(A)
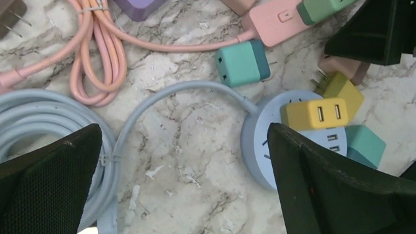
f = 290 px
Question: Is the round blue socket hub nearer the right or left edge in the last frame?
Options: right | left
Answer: right

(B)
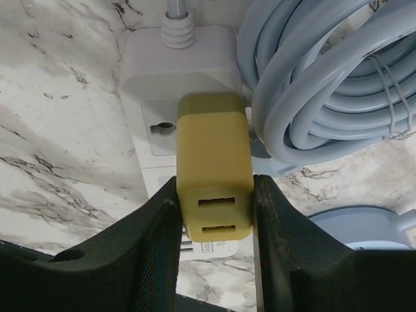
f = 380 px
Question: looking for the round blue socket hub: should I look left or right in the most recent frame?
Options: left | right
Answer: right

